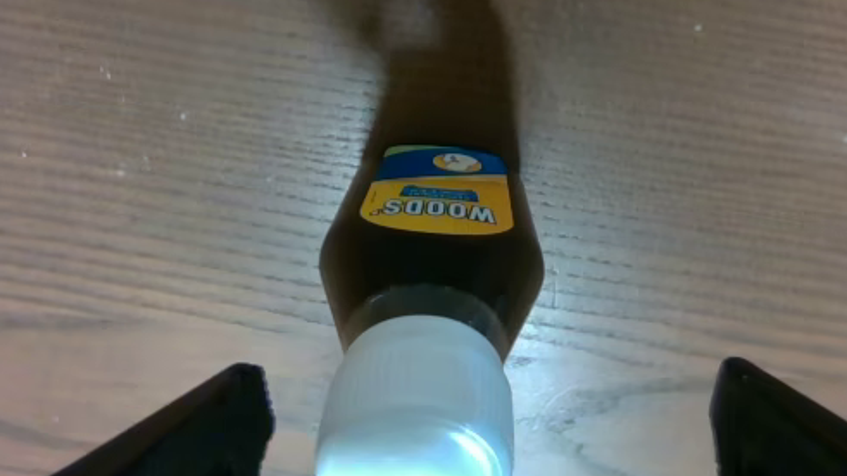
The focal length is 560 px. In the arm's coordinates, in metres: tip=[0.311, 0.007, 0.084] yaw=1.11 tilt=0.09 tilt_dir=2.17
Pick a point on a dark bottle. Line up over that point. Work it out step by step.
Dark bottle: at (432, 252)
Spot straight below the gripper: (471, 390)
Gap right in the image: about -0.007 m
Gap up in the image: about 0.014 m
Image right, in the arm's axes = (cos(yaw), sin(yaw)) = (cos(1.11), sin(1.11)) = (0.445, 0.896)
Image up, in the arm's axes = (-sin(yaw), cos(yaw)) = (-0.896, 0.445)
Move = gap right * image right + gap up * image up = -0.007 * (0.445, 0.896) + 0.014 * (-0.896, 0.445) = (-0.016, 0.000) m
New position = tip + move = (0.311, 0.007) + (-0.016, 0.000) = (0.295, 0.007) m
Length of the move = sqrt((-0.016)^2 + 0.000^2) = 0.016 m
Already lined up (within 0.02 m)? 0.016 < 0.02, so yes
